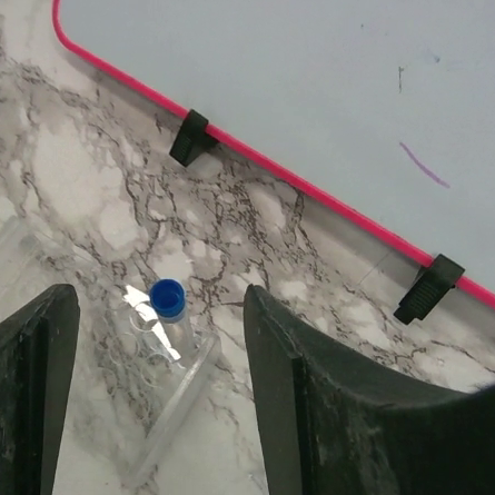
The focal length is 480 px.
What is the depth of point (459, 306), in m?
0.250
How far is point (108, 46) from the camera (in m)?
0.316
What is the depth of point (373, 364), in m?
0.085
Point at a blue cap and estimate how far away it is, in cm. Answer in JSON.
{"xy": [168, 295], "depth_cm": 18.0}
